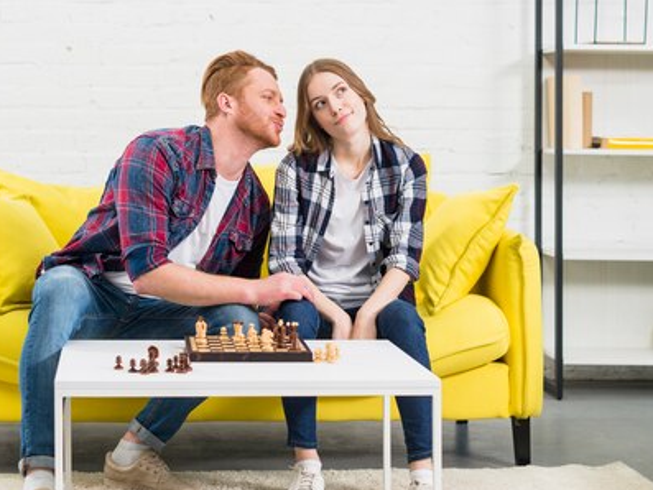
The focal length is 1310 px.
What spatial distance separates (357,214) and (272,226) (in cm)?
21

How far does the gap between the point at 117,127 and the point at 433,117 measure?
1.12m

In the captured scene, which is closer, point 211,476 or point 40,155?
point 211,476

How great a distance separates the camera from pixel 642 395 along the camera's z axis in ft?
14.7

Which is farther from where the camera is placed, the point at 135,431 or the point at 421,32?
the point at 421,32

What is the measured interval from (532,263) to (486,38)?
61.2 inches

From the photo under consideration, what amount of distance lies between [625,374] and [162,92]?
1.98 m

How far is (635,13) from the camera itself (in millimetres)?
4717

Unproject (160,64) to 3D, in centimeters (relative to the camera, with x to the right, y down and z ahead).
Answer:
(-58, -63, 462)

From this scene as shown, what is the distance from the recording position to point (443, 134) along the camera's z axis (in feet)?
15.4

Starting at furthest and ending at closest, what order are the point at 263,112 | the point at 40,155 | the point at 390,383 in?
the point at 40,155, the point at 263,112, the point at 390,383

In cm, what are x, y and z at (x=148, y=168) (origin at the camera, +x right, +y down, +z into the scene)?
(-38, -16, 281)

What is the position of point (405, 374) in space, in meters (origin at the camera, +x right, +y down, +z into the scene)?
(0.14, 0.22, 2.24)

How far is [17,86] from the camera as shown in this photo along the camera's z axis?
4608 mm

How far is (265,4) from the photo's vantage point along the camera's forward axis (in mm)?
4635

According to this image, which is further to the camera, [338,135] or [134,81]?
[134,81]

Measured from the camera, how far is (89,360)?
7.86ft

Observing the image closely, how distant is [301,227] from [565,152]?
1.61 meters

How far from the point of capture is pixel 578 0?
15.4ft

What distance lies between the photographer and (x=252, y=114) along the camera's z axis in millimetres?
2938

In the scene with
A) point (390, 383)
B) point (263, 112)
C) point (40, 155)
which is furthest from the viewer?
point (40, 155)

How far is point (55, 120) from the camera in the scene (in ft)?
15.1

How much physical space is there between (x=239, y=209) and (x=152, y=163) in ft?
0.86
